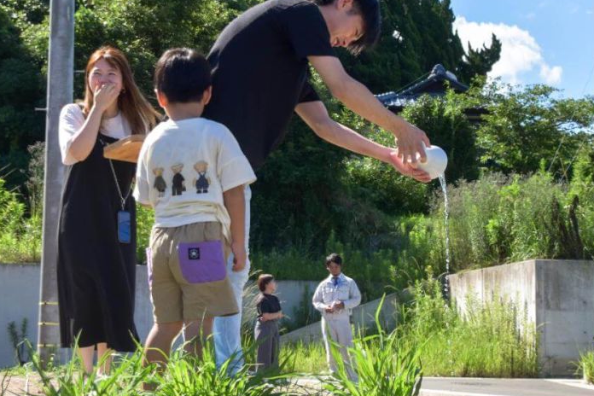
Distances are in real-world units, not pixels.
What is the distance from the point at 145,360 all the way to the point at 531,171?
113ft

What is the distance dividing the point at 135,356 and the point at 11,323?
1046cm

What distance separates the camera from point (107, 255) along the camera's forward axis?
16.1 feet

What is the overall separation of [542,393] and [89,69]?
22.5 ft

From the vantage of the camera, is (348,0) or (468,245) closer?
(348,0)

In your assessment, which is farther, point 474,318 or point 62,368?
point 474,318

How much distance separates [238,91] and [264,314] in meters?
8.43

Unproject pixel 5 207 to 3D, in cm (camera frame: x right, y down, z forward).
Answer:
(-436, 15, 1565)

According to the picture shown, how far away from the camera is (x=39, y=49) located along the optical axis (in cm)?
2798

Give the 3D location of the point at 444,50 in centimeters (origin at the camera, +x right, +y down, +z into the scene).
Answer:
(777, -778, 5416)

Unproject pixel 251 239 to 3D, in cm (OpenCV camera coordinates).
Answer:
(-114, 104, 2604)

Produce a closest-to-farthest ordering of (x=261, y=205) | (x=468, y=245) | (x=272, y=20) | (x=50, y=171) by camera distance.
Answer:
(x=272, y=20) → (x=50, y=171) → (x=468, y=245) → (x=261, y=205)

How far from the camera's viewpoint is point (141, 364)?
11.5ft

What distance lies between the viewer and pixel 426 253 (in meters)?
19.9

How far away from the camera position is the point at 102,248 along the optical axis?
4901 millimetres

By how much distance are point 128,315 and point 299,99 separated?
1.31 meters

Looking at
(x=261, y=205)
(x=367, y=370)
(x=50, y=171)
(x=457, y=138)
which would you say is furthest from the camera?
(x=457, y=138)

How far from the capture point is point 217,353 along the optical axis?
12.6ft

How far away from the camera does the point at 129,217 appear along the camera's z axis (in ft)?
16.5

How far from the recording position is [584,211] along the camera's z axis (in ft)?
49.4

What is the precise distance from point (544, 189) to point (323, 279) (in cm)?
758

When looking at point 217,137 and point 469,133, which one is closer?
point 217,137

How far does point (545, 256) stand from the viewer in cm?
1476
